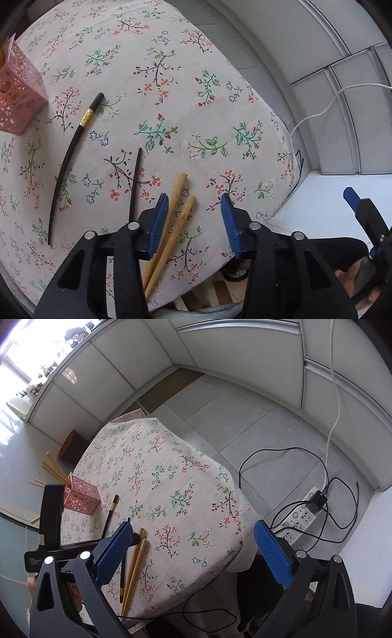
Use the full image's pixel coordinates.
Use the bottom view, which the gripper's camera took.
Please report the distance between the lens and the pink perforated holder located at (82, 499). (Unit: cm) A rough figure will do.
Close to 32 centimetres.
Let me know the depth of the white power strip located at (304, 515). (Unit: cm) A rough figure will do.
Somewhere near 34 centimetres.
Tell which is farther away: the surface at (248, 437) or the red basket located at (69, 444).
Looks like the red basket located at (69, 444).
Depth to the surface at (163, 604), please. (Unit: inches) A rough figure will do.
The surface at (163, 604) sits about 8 inches away.
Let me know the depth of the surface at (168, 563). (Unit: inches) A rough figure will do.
Around 9 inches.
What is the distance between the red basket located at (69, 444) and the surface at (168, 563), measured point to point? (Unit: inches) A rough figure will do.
Around 42 inches.
